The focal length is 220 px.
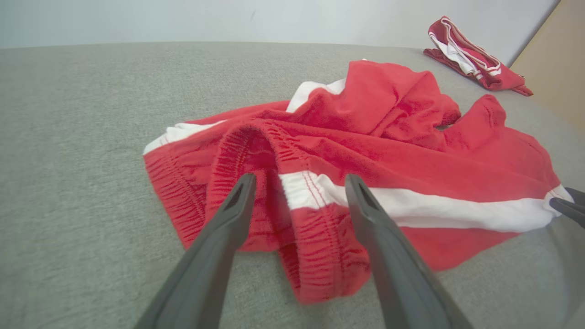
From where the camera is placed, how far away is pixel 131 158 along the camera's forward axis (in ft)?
0.463

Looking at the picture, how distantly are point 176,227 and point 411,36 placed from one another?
0.833 m

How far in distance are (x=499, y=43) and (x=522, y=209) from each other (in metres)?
1.139

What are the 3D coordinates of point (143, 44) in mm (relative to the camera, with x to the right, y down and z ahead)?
(-185, -143, 270)

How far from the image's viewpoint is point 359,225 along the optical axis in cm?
8.5

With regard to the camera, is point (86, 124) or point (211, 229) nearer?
point (211, 229)

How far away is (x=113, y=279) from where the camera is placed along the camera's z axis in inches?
3.94

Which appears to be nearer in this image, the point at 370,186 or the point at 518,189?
the point at 370,186

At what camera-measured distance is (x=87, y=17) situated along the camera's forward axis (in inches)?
14.46

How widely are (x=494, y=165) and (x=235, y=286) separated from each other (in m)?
0.216

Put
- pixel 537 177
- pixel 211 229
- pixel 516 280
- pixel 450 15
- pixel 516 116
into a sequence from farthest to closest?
pixel 450 15
pixel 516 116
pixel 537 177
pixel 516 280
pixel 211 229

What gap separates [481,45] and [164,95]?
1159mm

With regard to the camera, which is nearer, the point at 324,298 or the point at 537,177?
the point at 324,298

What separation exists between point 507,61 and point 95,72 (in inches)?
58.65

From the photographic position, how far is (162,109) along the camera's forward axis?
0.176 meters

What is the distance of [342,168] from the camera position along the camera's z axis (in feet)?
0.396

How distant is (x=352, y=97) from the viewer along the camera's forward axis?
6.14 inches

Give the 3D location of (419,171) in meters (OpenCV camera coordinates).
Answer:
(0.084, 0.009, 0.145)

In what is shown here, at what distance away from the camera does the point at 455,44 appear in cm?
39.8

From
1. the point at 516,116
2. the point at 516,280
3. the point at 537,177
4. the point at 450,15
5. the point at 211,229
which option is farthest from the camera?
the point at 450,15

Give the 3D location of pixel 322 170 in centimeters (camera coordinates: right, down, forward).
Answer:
(1.6, 0.6, 11.4)

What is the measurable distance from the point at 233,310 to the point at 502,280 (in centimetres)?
17.5

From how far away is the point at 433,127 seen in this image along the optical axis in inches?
6.68
